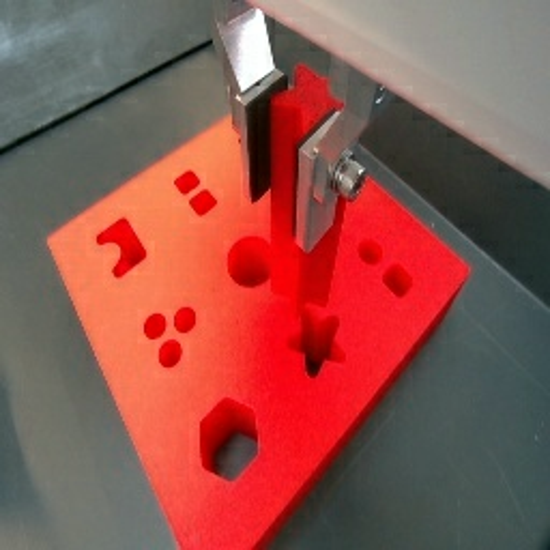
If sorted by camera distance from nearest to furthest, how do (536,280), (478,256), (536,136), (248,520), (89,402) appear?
(536,136) → (248,520) → (89,402) → (536,280) → (478,256)

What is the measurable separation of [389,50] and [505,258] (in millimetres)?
293

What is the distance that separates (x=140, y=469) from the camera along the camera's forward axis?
233mm

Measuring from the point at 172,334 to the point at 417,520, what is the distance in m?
0.183

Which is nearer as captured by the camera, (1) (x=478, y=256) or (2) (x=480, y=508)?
(2) (x=480, y=508)

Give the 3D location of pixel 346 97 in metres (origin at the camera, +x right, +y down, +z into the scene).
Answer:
(0.024, -0.041, 0.102)

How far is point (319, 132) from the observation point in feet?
0.395

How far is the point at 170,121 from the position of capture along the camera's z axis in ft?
1.340

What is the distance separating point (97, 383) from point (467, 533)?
27.2 centimetres

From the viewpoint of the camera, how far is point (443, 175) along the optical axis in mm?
314

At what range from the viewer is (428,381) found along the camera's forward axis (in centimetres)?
25.5

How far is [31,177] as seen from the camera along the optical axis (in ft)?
1.221

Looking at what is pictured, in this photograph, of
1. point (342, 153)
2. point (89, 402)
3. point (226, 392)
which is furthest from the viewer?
point (89, 402)

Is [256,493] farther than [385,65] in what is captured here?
Yes

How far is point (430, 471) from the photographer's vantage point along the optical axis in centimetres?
22.7

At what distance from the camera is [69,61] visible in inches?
16.33

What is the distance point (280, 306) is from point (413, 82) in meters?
0.169

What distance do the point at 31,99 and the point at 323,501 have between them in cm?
45.7

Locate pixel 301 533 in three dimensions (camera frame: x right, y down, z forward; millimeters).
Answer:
(21, 124, 212)

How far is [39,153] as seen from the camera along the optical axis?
389mm

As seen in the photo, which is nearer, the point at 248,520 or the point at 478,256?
the point at 248,520

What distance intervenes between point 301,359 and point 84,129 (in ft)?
1.176

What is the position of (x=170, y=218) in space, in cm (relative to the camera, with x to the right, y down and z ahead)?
(-7.9, -3.4, 26.9)
